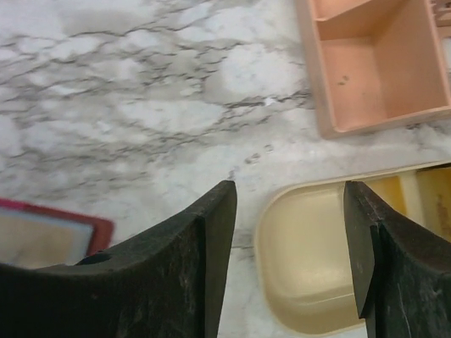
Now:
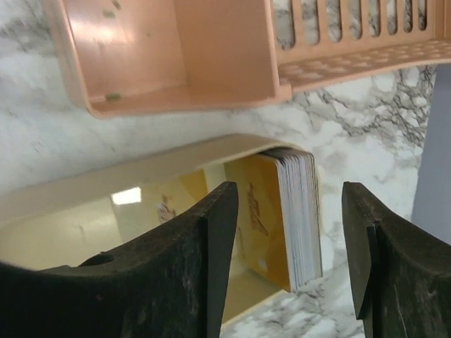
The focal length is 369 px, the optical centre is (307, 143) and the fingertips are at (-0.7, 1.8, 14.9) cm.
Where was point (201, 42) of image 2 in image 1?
[396, 91]
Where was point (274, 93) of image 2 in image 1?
[446, 103]
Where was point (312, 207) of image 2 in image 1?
out of view
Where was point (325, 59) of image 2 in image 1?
out of view
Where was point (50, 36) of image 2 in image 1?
[312, 98]
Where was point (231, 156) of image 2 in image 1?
[420, 165]
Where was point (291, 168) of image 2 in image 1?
out of view
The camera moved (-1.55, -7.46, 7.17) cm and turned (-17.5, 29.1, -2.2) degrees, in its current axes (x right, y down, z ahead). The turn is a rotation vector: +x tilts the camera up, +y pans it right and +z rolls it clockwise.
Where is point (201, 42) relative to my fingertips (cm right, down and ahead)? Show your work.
In image 1: (396, 91)
Lens distortion: small
Corrected for the turn = (396, 91) rotated by (17.5, -29.1, 2.2) degrees = (207, -36)
Disparity in y = -36 - 42 = -78 px
Pixels from centre = -36 - 143 = -179 px
Depth = (focal length · move down - pixels from centre · move ahead) / disparity = (369 · (-7.46) - (-179) · 7.17) / (-78) = (-2752.74 - (-1283.43)) / (-78) = -1469.31 / (-78) = 18.8 cm
Right of the camera = (x - centre x) · depth / focal length = (201 - 307) · 18.8 / 369 = -5.4 cm
Down from the camera = (y - centre y) · depth / focal length = (42 - 143) · 18.8 / 369 = -5.1 cm
Offset = (right, down, depth) - fingertips = (-5.4, -5.1, 18.8) - (-0.7, 1.8, 14.9) = (-4.7, -6.9, 3.9) cm
Between the fingers? no
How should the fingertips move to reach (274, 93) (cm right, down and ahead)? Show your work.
In image 1: (446, 103)
Lens distortion: small
Corrected for the turn = (446, 103) rotated by (17.5, -29.1, 2.2) degrees = (258, -13)
Disparity in y = -13 - 93 = -106 px
Pixels from centre = -13 - 143 = -156 px
Depth = (focal length · move down - pixels from centre · move ahead) / disparity = (369 · (-7.46) - (-156) · 7.17) / (-106) = (-2752.74 - (-1118.52)) / (-106) = -1634.22 / (-106) = 15.4 cm
Right of the camera = (x - centre x) · depth / focal length = (274 - 307) · 15.4 / 369 = -1.4 cm
Down from the camera = (y - centre y) · depth / focal length = (93 - 143) · 15.4 / 369 = -2.1 cm
Offset = (right, down, depth) - fingertips = (-1.4, -2.1, 15.4) - (-0.7, 1.8, 14.9) = (-0.7, -3.9, 0.5) cm
Between the fingers? no
